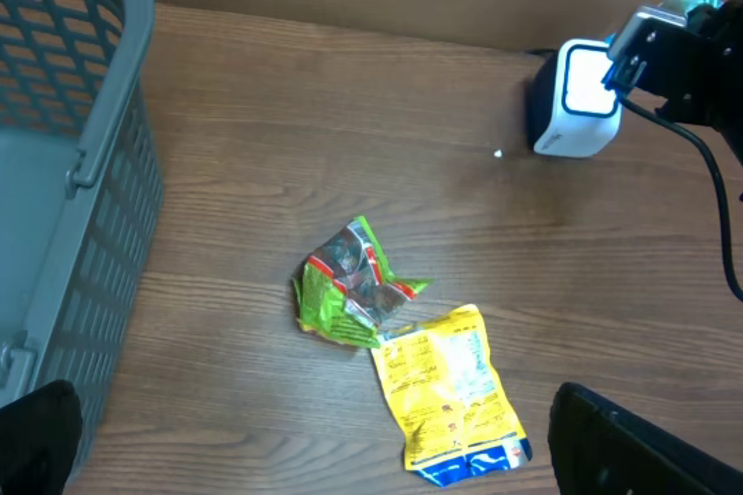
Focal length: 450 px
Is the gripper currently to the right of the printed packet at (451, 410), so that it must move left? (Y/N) N
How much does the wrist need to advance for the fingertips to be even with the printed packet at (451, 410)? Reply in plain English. Moving straight along its axis, the tool tip reaches the level of the printed packet at (451, 410) after 0.282 m.
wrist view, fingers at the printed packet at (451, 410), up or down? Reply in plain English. Seen from the hand camera, aiming at the printed packet at (451, 410) calls for a shift down.
